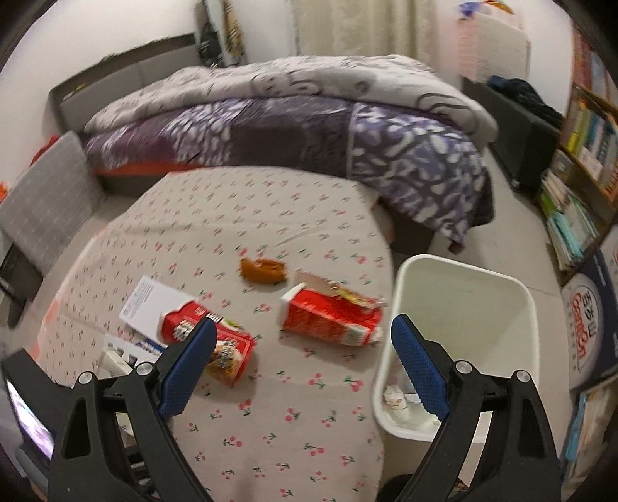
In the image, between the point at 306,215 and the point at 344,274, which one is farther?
the point at 306,215

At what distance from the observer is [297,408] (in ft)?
0.625

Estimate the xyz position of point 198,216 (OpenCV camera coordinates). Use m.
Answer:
(-0.174, -0.066, 0.361)

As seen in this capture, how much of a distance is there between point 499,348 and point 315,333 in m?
0.314

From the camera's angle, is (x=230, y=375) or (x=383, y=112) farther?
(x=383, y=112)

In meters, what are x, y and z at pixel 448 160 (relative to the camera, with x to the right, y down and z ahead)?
(0.252, -0.168, 0.338)

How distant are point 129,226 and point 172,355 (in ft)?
1.409

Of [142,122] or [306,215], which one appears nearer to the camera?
[306,215]

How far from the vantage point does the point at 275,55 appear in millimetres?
1878

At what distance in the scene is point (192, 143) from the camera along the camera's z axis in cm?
52.3

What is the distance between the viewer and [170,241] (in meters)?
0.337

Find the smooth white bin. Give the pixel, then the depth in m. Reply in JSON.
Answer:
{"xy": [463, 294], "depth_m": 0.292}

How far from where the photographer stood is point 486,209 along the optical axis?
1.280 feet

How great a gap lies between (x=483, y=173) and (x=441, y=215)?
13.9 cm

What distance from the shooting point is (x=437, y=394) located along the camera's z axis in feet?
0.205

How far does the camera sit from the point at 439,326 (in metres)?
0.346

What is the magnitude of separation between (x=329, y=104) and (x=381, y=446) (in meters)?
0.585

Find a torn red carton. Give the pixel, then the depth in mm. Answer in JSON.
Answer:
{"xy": [328, 321], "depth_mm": 203}

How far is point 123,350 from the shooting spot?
8.05 inches
